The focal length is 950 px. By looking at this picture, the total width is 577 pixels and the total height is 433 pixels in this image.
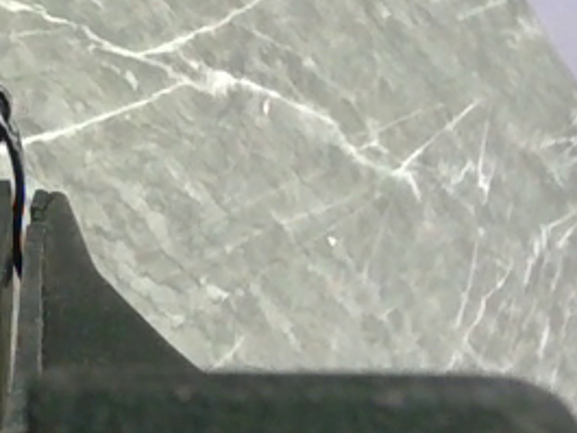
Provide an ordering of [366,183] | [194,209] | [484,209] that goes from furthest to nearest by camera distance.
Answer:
[484,209], [366,183], [194,209]

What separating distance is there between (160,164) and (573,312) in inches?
12.85

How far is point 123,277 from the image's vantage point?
1.359 ft

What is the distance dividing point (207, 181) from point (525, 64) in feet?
0.972

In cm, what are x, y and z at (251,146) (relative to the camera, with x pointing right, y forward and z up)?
(-1.9, 48.1, 3.5)

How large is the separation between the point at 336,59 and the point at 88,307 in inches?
17.92

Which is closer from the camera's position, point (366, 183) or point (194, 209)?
point (194, 209)

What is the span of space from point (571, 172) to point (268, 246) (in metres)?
0.283

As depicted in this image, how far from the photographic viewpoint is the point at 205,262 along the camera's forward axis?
0.449 metres

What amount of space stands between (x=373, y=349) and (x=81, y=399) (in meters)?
0.493

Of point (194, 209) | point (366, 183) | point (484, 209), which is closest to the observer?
point (194, 209)

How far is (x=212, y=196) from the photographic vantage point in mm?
457

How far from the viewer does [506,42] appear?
0.658m

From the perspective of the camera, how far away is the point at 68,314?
91mm

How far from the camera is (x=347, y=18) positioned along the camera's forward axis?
549 millimetres

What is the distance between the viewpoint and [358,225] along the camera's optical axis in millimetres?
527

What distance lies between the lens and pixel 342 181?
52.4cm

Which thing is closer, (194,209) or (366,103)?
(194,209)

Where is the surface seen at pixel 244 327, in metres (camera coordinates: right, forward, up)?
(-0.022, 0.460, -0.051)

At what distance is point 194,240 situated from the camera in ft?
1.463

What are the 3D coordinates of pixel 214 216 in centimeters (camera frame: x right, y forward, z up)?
(-3.6, 45.7, 0.0)

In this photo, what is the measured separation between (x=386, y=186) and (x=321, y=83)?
0.069m
